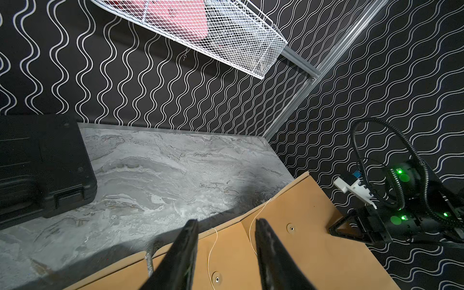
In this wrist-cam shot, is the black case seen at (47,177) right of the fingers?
Nope.
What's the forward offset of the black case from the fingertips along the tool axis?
14.1 centimeters.
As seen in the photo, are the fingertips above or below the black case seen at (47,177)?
Below.
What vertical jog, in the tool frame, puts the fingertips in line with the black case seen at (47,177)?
Down by 8.3 centimeters.
